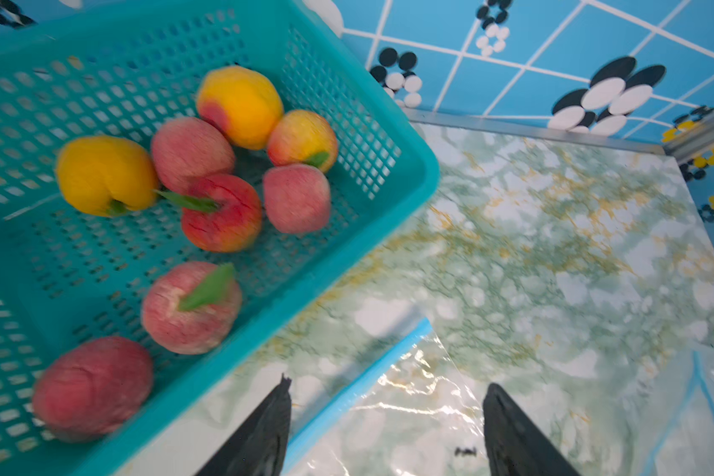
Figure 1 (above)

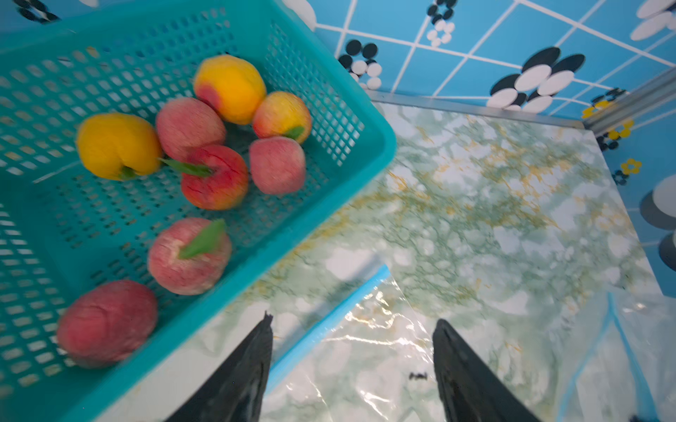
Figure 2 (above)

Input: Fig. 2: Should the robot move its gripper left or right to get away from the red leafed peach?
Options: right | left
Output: right
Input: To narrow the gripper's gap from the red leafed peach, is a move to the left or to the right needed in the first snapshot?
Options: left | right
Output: left
